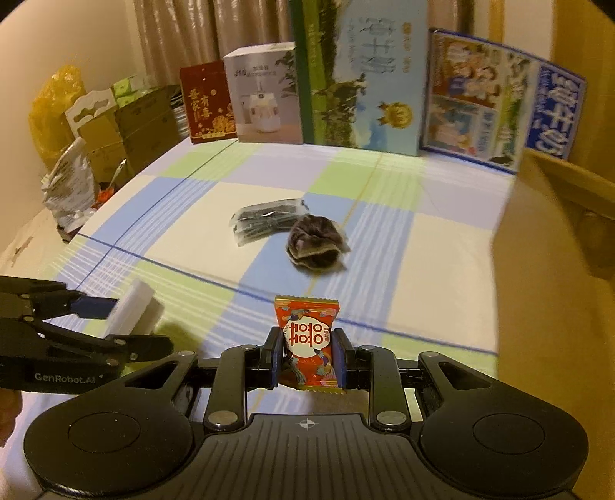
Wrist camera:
how about the red candy packet located at <308, 339>, is it farther than 10 inches from the camera
Yes or no? Answer: no
Nearer to camera: point <374, 184>, or point <183, 146>? Tell me briefly. Answer: Point <374, 184> is nearer.
depth check: point <172, 227> beyond point <513, 185>? Yes or no? Answer: yes
Point <538, 324> nearer to the lens than point <101, 265>? Yes or no? Answer: yes
Let me know whether point <84, 296> is farther from the camera than 5 inches. Yes or no? Answer: yes
Point <172, 227> to point <101, 265>, how far, in inches? Tell me briefly. Answer: Close to 4.6 inches.
how far apart the red candy packet located at <308, 339> and point <84, 296>
Give it in inches. Tell me briefly. Answer: approx 7.3 inches
What's the distance between point <374, 184> and point <183, 146>, in inches? Tell me briefly. Answer: I'd say 16.5 inches.
